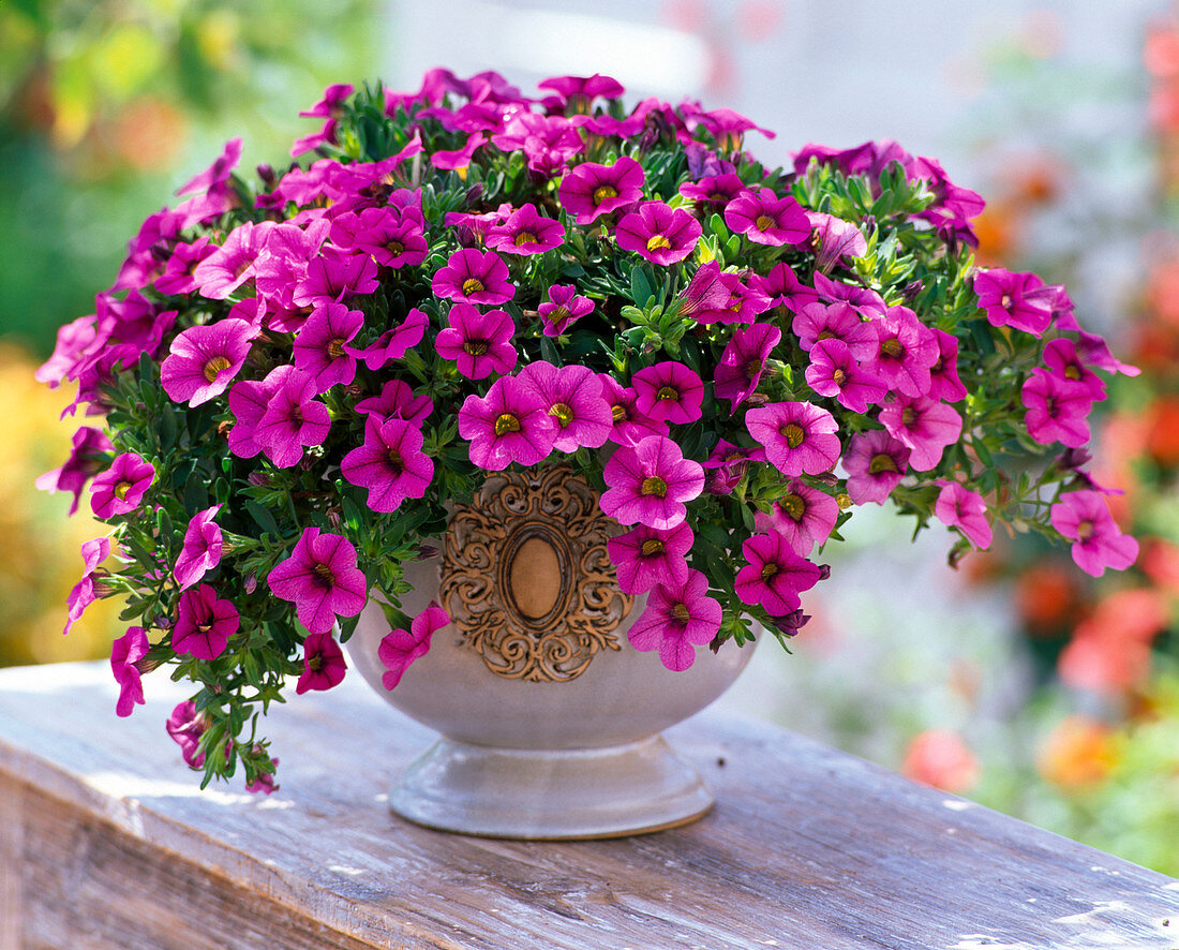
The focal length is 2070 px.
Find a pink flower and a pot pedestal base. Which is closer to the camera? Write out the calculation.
Pink flower: pixel (676, 622), depth ≈ 64.9 cm
Pot pedestal base: pixel (550, 789), depth ≈ 74.0 cm
Compare the depths: 64.9 < 74.0
Closer: pink flower
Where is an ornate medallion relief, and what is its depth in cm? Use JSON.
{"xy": [533, 575], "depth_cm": 69.3}
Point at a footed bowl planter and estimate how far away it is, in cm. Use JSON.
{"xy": [539, 677], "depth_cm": 70.2}
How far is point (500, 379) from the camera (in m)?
0.635
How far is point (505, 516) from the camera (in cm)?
69.1
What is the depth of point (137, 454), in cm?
67.4
